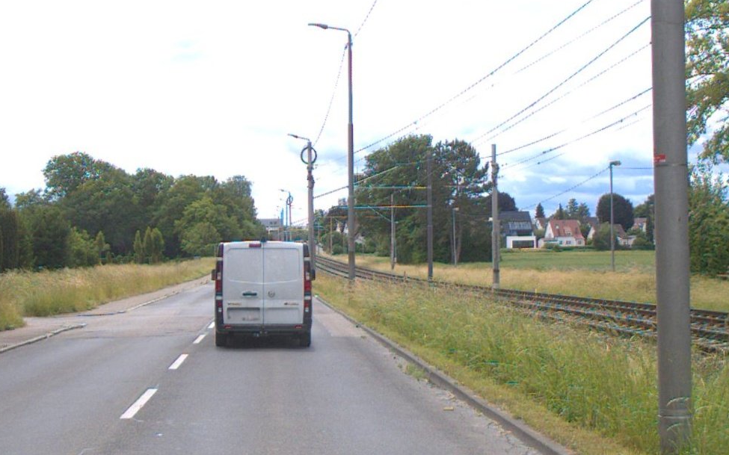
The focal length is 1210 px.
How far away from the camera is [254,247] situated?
2190cm

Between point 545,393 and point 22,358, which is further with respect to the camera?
point 22,358

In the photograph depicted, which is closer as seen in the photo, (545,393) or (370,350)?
(545,393)

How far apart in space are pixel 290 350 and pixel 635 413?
13108 mm

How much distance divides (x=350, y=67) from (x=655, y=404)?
3233cm

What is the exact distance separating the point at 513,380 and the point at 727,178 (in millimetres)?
52064

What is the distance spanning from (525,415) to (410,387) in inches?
160

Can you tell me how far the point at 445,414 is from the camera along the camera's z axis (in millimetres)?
12770

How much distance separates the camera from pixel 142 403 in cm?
1350

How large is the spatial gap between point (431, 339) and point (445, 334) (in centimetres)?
291

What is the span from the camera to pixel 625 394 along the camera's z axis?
10314mm

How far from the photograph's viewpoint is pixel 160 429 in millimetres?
11272

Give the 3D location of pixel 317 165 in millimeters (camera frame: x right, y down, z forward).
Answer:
(-2958, -3645, 74896)

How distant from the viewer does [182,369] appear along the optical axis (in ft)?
59.1

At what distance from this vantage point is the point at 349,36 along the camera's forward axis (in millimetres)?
40779

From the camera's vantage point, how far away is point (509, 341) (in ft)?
48.4

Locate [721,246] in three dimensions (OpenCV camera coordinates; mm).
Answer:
(17423, 925, 59968)

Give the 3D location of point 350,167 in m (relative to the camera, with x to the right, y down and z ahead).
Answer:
(-0.49, -1.92, 40.79)

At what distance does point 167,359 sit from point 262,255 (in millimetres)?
3107

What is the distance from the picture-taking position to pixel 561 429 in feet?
34.4
